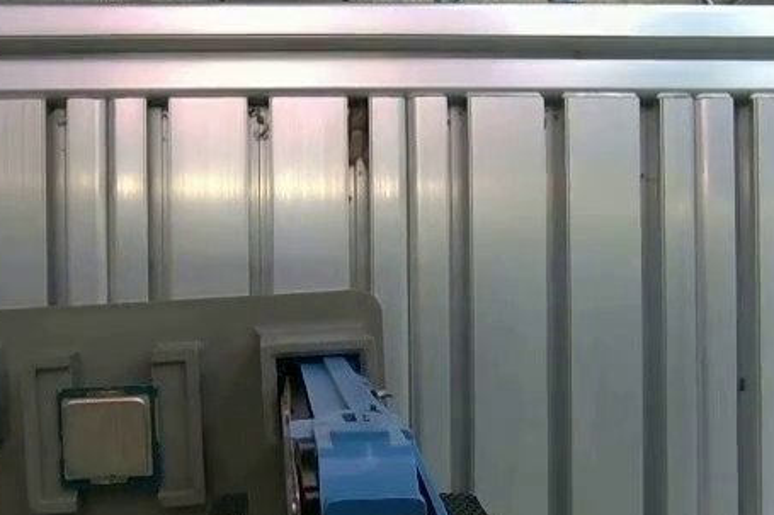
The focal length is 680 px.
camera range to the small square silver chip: 24.4 cm
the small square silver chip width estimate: 3.3 cm
